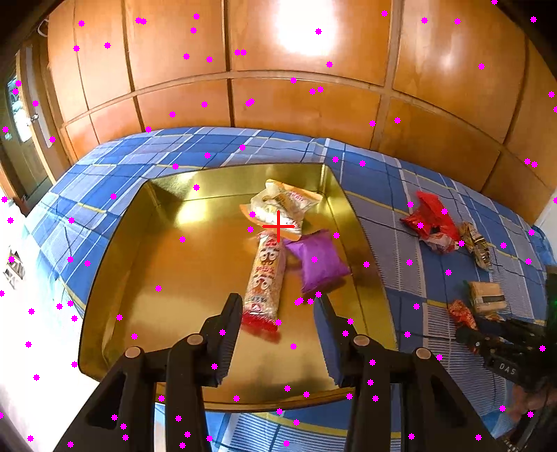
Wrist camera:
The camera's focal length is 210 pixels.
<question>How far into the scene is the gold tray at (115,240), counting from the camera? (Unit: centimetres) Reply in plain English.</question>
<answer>Along the camera's viewing axis, the gold tray at (115,240) is 20.2 cm out.</answer>
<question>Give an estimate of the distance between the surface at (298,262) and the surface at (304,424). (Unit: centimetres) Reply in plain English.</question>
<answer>The segment joining the surface at (298,262) and the surface at (304,424) has a length of 17.0 cm.</answer>
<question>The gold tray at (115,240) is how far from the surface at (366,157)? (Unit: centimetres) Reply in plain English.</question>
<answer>The estimated distance from the gold tray at (115,240) to the surface at (366,157) is 47.3 cm.</answer>
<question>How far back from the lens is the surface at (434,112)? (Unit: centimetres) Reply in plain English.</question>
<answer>From where the picture was taken, the surface at (434,112) is about 32.9 cm away.</answer>
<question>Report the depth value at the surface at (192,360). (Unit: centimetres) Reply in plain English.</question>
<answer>Relative to the camera, the surface at (192,360) sits at a depth of 6.3 cm.</answer>
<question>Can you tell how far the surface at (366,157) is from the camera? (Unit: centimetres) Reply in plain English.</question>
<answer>The surface at (366,157) lies at roughly 40.6 cm from the camera.</answer>
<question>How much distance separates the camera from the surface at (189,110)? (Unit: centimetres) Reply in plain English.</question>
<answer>Relative to the camera, the surface at (189,110) sits at a depth of 50.9 cm.</answer>
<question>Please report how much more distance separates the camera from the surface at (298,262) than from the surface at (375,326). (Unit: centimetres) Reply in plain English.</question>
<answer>Along the depth axis, the surface at (298,262) lies beyond the surface at (375,326) by 7.6 cm.</answer>
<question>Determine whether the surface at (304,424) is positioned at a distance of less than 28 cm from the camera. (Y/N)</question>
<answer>Y</answer>
